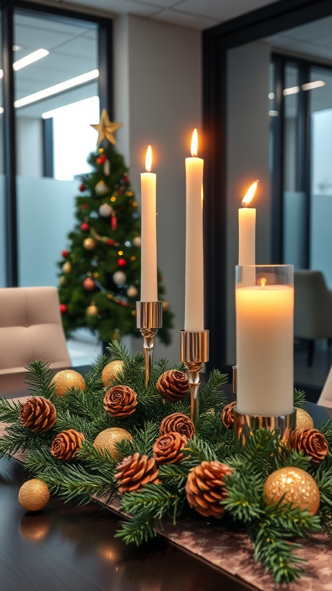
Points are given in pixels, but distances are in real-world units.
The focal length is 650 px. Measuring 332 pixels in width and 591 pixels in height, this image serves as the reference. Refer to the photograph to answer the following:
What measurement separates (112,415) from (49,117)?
3497mm

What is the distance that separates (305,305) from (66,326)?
140 cm

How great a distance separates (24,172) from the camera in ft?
12.7

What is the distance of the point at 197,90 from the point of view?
440 centimetres

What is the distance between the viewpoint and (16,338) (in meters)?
1.99

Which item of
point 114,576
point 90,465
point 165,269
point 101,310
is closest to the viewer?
point 114,576

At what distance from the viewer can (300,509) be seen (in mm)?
567

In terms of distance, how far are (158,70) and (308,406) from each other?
338 cm

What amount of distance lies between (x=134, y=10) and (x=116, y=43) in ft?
0.83

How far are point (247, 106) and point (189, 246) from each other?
3740mm

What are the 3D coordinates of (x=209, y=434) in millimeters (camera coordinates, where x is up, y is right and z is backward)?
(-170, 53, -789)

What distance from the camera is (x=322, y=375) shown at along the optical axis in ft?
12.3

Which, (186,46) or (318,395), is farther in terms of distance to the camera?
(186,46)

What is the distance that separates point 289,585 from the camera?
0.55 m

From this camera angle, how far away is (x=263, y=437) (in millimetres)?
623

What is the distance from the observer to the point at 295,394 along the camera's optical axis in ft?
3.12

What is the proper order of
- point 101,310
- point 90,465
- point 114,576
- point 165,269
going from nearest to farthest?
point 114,576 → point 90,465 → point 101,310 → point 165,269

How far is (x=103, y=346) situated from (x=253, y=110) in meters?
1.78

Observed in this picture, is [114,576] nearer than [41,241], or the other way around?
[114,576]

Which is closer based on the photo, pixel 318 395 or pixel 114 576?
pixel 114 576

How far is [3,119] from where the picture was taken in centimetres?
379

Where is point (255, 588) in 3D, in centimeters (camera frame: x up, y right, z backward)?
(-25, 8, -55)

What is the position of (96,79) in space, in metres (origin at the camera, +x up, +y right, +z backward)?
(1.38, -0.44, -4.20)
